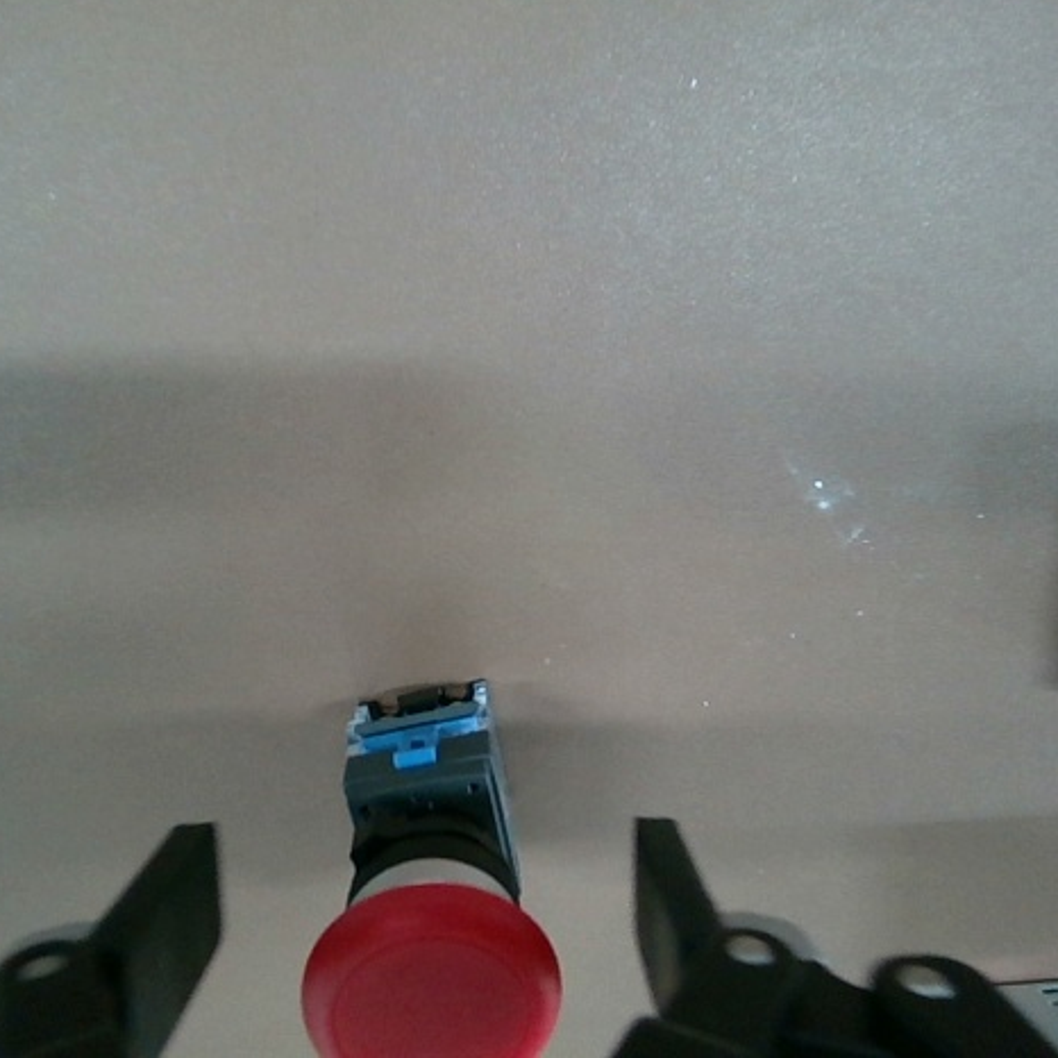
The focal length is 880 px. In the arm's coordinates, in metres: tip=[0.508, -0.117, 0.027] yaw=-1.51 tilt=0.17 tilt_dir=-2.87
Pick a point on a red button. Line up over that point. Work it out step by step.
Red button: at (430, 934)
Where the gripper would land: (428, 855)
Offset right in the image ≈ 0.001 m
Offset up in the image ≈ 0.014 m (measured parallel to the ground, though from here the point appears below the landing spot)
Image right, in the arm's axes = (cos(yaw), sin(yaw)) = (cos(-1.51), sin(-1.51)) = (0.061, -0.998)
Image up, in the arm's axes = (-sin(yaw), cos(yaw)) = (0.998, 0.061)
Move = offset right * image right + offset up * image up = 0.001 * (0.061, -0.998) + 0.014 * (0.998, 0.061) = (0.014, 0.000) m
New position = tip + move = (0.508, -0.117) + (0.014, 0.000) = (0.522, -0.117) m
Length of the move = sqrt(0.014^2 + 0.000^2) = 0.014 m
Lined up already (within 0.02 m)? 0.014 < 0.02, so yes
